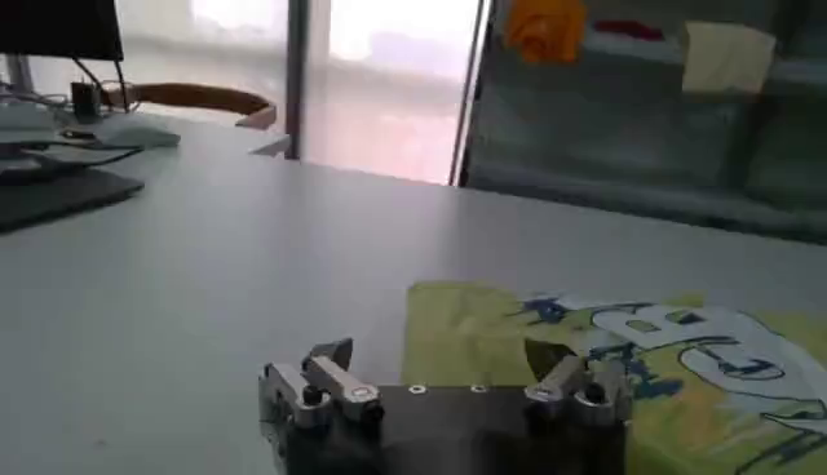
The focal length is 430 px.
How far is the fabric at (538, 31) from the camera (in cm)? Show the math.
Real size ≈ 18.2 cm
Endpoints: (507, 31), (583, 31)
Size in pixels = 583 - 507 = 76 px
Depth = focal length * real size / size in pixels = 430 * 18.2 / 76 = 103.0 cm
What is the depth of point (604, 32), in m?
1.14
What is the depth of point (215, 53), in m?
1.70
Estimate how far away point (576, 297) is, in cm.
35.2
